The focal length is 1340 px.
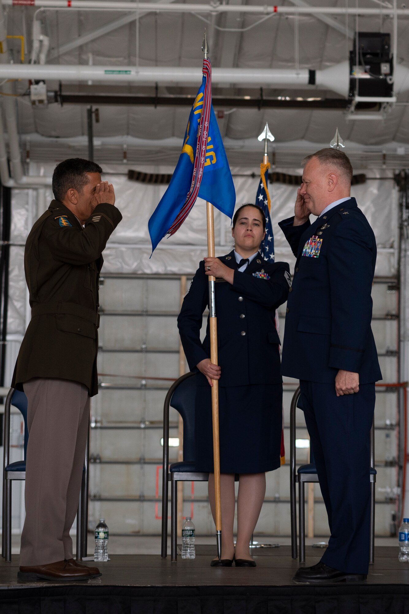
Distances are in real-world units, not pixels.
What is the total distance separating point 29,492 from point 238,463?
1.54 metres

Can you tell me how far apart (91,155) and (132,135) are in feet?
5.46

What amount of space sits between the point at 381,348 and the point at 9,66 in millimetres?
7489

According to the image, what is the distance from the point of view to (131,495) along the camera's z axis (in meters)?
17.0

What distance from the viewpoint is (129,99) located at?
15.3 m

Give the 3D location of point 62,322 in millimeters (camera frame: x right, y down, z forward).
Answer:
(-573, 61, 5395)

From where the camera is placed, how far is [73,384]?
17.8 feet

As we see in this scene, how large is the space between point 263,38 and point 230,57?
438 millimetres

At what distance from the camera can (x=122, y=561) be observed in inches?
257

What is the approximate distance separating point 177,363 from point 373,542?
36.2ft

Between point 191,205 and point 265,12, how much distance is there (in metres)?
6.02

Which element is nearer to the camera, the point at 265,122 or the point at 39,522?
the point at 39,522

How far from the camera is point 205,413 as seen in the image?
6777 mm

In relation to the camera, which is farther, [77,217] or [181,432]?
[181,432]

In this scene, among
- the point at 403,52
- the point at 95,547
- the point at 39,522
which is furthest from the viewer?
the point at 403,52

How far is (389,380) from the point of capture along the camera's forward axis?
17703 millimetres

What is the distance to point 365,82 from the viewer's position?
12.1 metres

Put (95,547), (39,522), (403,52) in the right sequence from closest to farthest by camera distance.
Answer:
(39,522) < (95,547) < (403,52)

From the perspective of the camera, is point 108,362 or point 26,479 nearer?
point 26,479

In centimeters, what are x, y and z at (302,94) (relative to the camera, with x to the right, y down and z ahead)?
(118, -256, 1611)

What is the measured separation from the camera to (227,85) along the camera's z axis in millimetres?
16187

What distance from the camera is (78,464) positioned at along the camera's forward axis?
5.66 meters

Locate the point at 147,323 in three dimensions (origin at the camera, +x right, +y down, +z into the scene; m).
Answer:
(-0.76, 0.22, 17.87)
